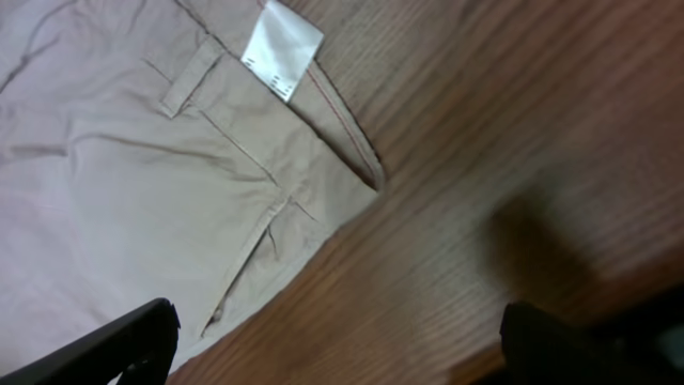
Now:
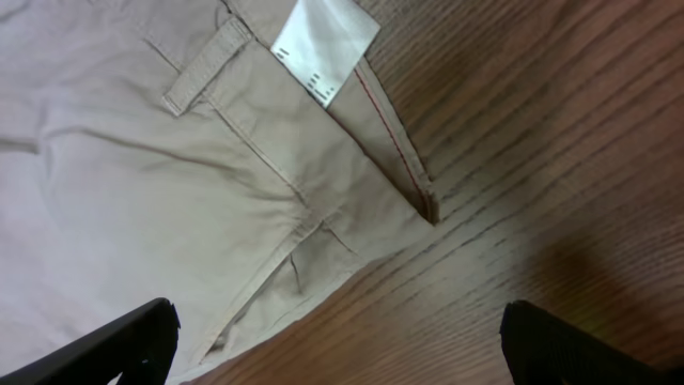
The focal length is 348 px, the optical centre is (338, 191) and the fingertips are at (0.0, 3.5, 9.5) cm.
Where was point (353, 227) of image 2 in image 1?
[313, 197]
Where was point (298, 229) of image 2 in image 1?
[272, 205]
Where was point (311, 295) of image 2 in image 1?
[288, 263]
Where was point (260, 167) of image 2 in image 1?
[238, 154]
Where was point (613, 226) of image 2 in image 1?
[539, 187]
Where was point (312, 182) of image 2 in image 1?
[279, 163]
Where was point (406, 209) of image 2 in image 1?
[352, 178]
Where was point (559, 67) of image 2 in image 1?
[469, 56]
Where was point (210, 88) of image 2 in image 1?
[195, 93]
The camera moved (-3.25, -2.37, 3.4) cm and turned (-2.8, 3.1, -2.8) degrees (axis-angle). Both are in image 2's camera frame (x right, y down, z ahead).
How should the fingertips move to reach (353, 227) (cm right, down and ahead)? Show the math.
Match in image 1: (313, 197)
Lens distortion: small
Without the rotation = (313, 197) rotated by (2.8, -3.1, 2.8) degrees = (294, 178)
Disparity in x = 294 - 353 = -59 px
Pixels from centre = 294 - 338 = -44 px
Depth = (focal length * move right - pixels from centre * move ahead) / disparity = (348 * (-3.25) - (-44) * 3.4) / (-59) = (-1131 - (-149.6)) / (-59) = -981.4 / (-59) = 16.6 cm
Right of the camera = (x - centre x) * depth / focal length = (353 - 338) * 16.6 / 348 = 0.7 cm
Down from the camera = (y - centre y) * depth / focal length = (227 - 191) * 16.6 / 348 = 1.7 cm
From the fingertips = (right, down, depth) - fingertips = (0.7, 1.7, 16.6) - (0.0, 3.5, 9.5) = (0.7, -1.8, 7.1) cm
Between the fingers? no
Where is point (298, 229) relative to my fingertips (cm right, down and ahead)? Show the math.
Match in image 1: (272, 205)
Lens distortion: small
Without the rotation = (272, 205) rotated by (2.8, -3.1, 2.8) degrees = (252, 184)
Disparity in x = 252 - 298 = -46 px
Pixels from centre = 252 - 338 = -86 px
Depth = (focal length * move right - pixels from centre * move ahead) / disparity = (348 * (-3.25) - (-86) * 3.4) / (-46) = (-1131 - (-292.4)) / (-46) = -838.6 / (-46) = 18.2 cm
Right of the camera = (x - centre x) * depth / focal length = (298 - 338) * 18.2 / 348 = -2.1 cm
Down from the camera = (y - centre y) * depth / focal length = (229 - 191) * 18.2 / 348 = 2.0 cm
From the fingertips = (right, down, depth) - fingertips = (-2.1, 2.0, 18.2) - (0.0, 3.5, 9.5) = (-2.1, -1.5, 8.7) cm
Between the fingers? no
